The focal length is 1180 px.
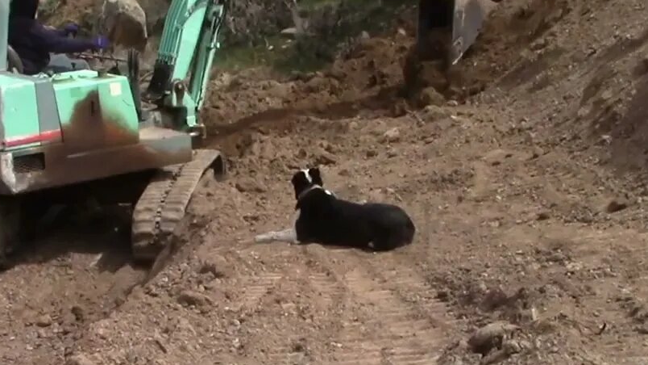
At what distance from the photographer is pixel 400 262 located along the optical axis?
8018 millimetres

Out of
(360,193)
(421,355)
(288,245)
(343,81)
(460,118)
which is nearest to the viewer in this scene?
(421,355)

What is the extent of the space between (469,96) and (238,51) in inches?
211

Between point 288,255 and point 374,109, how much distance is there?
5445mm

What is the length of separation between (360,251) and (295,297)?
119cm

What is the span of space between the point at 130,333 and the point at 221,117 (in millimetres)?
6760

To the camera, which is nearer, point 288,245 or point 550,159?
point 288,245

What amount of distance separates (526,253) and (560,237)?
0.49 meters

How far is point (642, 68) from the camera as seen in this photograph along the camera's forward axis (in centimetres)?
1072

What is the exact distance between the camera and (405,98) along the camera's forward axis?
13369 mm

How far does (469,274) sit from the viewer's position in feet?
24.7

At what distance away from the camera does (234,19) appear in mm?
17661

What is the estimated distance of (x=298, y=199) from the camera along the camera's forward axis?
855cm

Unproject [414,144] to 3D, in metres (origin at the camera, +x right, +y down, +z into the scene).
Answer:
(0.87, -0.36, 11.44)

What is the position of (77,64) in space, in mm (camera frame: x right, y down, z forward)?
(-1973, -946, 9390)

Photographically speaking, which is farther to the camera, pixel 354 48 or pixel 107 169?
pixel 354 48

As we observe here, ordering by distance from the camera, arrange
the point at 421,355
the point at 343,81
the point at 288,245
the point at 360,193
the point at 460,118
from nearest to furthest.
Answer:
the point at 421,355 → the point at 288,245 → the point at 360,193 → the point at 460,118 → the point at 343,81

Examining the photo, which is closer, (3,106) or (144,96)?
(3,106)

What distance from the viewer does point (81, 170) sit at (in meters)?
8.86

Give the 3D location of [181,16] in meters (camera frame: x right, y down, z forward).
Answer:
(-1.25, -1.45, 10.29)

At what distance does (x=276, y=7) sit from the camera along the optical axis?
59.5 feet

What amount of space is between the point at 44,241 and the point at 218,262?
2.55 metres

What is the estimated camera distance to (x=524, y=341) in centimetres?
616
